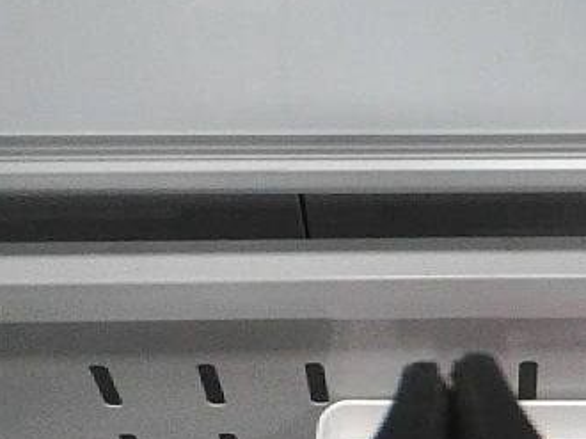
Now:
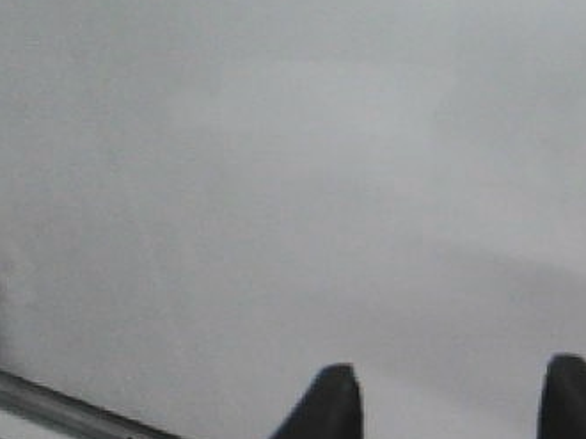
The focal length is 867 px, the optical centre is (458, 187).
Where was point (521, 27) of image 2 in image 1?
out of view
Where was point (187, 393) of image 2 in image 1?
out of view
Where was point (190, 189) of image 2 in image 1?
out of view
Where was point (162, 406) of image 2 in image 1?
out of view
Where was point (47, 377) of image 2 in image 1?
out of view
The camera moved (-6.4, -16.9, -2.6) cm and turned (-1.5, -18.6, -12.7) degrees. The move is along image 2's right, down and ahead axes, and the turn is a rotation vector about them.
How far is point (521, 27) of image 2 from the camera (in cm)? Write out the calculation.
Same point in image 1: out of view, so can't triangulate
Depth ≈ 17.9 cm
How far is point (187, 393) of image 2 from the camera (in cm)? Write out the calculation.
Same point in image 1: out of view, so can't triangulate
Depth ≈ 32.9 cm
